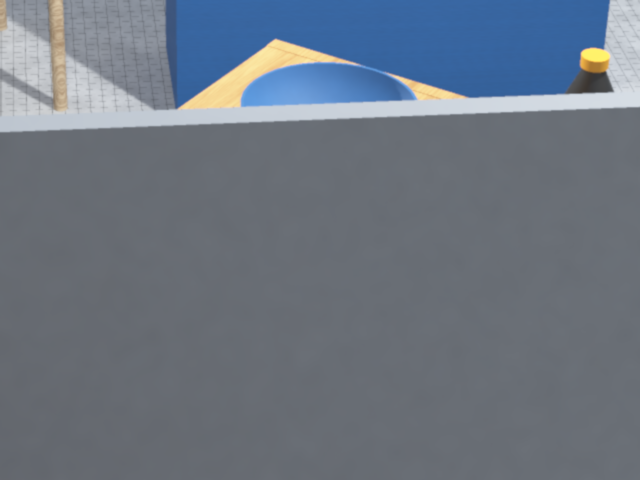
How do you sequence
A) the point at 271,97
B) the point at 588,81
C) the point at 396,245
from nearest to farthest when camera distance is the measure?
1. the point at 396,245
2. the point at 271,97
3. the point at 588,81

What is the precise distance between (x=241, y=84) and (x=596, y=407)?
0.66 metres

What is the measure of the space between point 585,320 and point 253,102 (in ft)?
1.90

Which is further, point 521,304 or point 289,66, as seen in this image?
point 289,66

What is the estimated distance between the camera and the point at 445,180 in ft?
4.12

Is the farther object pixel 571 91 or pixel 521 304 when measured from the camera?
pixel 571 91

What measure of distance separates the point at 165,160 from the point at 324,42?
8.393 feet

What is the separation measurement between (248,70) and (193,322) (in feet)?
2.23

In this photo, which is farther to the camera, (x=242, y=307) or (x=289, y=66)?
(x=289, y=66)

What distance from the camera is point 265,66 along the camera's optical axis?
76.37 inches

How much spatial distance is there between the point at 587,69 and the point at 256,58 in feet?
1.19

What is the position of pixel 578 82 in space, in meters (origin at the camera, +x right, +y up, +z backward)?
(0.275, 0.167, -2.077)

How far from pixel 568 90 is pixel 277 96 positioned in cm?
38.9

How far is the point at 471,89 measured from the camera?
12.647 ft

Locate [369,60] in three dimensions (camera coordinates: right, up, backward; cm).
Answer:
(9.6, 34.8, -378.9)

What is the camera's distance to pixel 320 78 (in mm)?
1873

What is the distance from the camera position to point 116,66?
400.4 centimetres

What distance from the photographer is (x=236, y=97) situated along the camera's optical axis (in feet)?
6.18

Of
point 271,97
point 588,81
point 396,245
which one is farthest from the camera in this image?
point 588,81

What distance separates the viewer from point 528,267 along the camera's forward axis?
130.2 centimetres

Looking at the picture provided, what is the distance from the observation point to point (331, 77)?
1.87 m

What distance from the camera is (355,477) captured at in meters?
1.38

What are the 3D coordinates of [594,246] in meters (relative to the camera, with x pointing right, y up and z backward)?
(0.183, -0.004, -1.300)
